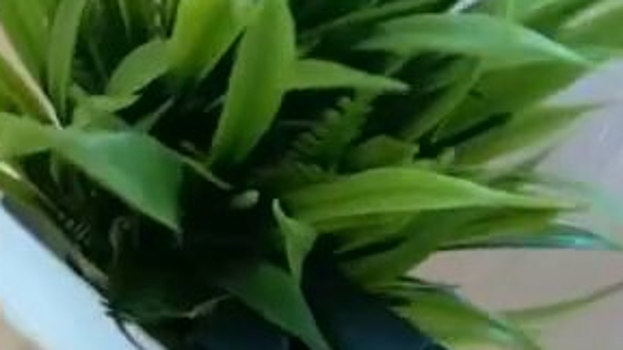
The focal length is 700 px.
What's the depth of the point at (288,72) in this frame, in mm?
About 94 millimetres.
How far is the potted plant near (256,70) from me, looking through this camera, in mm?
About 92 millimetres from the camera.
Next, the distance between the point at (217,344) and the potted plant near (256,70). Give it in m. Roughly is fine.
Around 0.04 metres.
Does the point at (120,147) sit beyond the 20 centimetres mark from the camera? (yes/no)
no
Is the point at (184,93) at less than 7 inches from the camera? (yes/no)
yes
